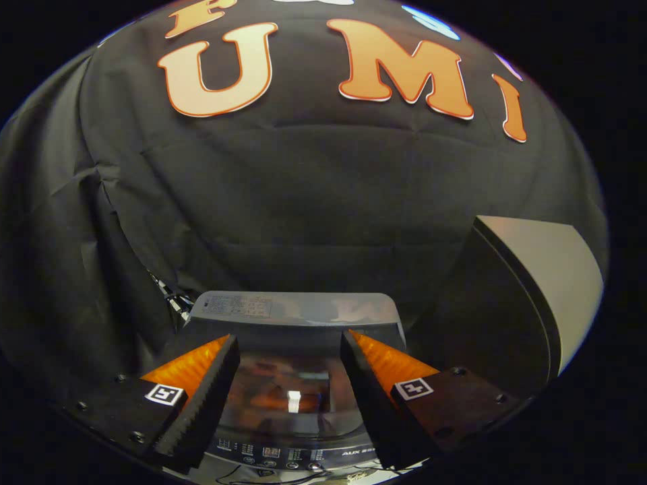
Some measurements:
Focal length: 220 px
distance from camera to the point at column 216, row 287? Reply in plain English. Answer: Looks like 18.2 inches.
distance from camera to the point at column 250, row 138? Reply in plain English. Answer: Looks like 10.7 inches.
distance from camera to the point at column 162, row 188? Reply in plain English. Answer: Looks like 12.4 inches.
